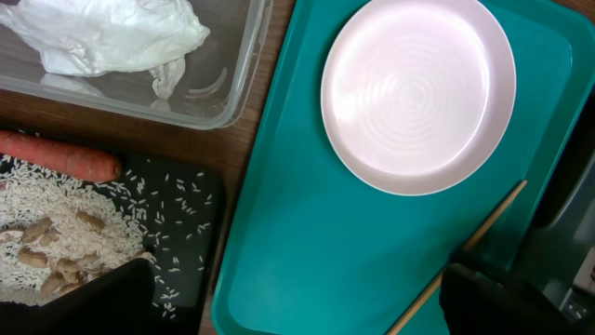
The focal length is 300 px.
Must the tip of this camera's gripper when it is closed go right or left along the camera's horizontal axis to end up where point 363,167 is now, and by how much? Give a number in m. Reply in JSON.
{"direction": "right", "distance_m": 0.063}

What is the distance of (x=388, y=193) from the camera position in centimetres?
29.5

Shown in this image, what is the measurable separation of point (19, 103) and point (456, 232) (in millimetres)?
434

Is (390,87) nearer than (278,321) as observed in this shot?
Yes

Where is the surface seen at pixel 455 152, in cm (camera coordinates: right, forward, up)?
(15.9, 30.5, 1.7)

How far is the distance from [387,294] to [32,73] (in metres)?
0.394

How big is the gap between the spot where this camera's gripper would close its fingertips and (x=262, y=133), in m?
0.193

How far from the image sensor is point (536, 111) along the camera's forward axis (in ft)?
1.017

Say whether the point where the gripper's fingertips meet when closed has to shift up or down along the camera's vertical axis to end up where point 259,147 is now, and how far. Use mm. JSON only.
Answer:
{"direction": "up", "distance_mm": 53}

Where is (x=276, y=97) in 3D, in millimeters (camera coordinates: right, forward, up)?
(-20, 270, 64)

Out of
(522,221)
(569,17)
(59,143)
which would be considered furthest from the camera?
(522,221)

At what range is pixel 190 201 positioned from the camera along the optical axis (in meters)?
0.286

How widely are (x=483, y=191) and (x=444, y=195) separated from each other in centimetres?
4.5

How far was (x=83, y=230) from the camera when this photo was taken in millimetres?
271

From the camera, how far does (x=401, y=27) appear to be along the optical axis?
27.1 centimetres

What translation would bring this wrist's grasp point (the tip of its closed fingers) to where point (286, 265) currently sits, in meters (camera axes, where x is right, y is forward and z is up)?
(-0.011, 0.218, -0.067)

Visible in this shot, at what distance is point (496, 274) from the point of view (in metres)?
0.263

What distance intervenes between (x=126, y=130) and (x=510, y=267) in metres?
0.420

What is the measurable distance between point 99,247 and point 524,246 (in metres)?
0.432

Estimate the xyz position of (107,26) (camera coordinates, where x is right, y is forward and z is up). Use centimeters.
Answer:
(-13.9, 21.7, 10.3)

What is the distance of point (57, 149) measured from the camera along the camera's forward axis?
246 millimetres

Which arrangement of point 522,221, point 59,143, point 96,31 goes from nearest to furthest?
point 96,31, point 59,143, point 522,221

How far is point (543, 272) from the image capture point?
30.2cm

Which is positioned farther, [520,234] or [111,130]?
[520,234]

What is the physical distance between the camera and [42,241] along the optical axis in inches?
10.52

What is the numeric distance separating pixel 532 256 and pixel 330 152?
24.2cm

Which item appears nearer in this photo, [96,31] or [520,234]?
[96,31]
